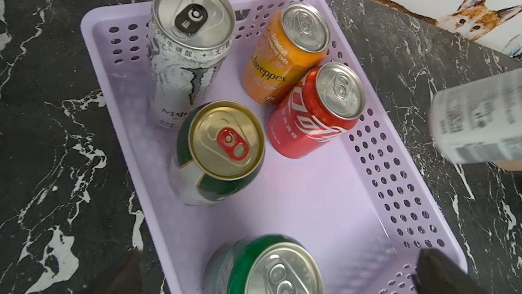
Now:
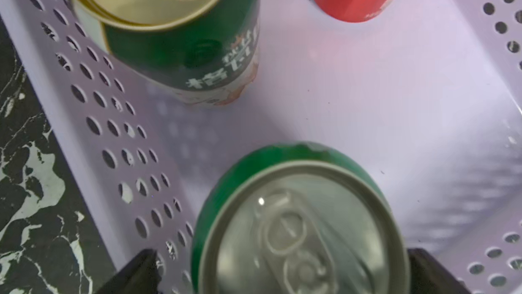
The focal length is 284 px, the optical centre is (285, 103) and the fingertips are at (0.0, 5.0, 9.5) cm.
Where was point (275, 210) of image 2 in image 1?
[273, 264]
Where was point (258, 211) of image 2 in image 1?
[266, 264]
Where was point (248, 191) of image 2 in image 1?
[264, 254]
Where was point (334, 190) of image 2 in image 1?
[297, 257]
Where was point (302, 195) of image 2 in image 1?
[284, 258]
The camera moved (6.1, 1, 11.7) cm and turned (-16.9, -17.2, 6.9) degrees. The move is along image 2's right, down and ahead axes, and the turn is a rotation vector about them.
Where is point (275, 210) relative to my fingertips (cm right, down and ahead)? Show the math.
In image 1: (273, 264)
Lens distortion: small
With the camera's turn undone = (273, 264) rotated by (16.9, 17.2, -6.9) degrees = (370, 166)
Disparity in x = 370 - 275 = 95 px
Pixels from centre = 370 - 285 = 85 px
Depth = (focal length * move right - pixels from centre * move ahead) / disparity = (284 * 6.1 - 85 * 11.7) / 95 = (1732.4 - 994.5) / 95 = 737.9 / 95 = 7.8 cm
Right of the camera ≈ -0.3 cm
Down from the camera ≈ 2.7 cm
Offset = (right, down, depth) - fingertips = (-0.3, 2.7, 7.8) - (0.0, 5.0, 9.5) = (-0.3, -2.3, -1.7) cm
If I closed now, would that point be between the fingertips? no
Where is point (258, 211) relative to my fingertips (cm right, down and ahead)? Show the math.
In image 1: (266, 264)
Lens distortion: small
With the camera's turn undone = (266, 264) rotated by (16.9, 17.2, -6.9) degrees = (364, 166)
Disparity in x = 364 - 258 = 106 px
Pixels from centre = 364 - 285 = 79 px
Depth = (focal length * move right - pixels from centre * move ahead) / disparity = (284 * 6.1 - 79 * 11.7) / 106 = (1732.4 - 924.3) / 106 = 808.1 / 106 = 7.6 cm
Right of the camera ≈ -0.7 cm
Down from the camera ≈ 2.7 cm
Offset = (right, down, depth) - fingertips = (-0.7, 2.7, 7.6) - (0.0, 5.0, 9.5) = (-0.7, -2.3, -1.9) cm
If I closed now, would that point be between the fingertips? no
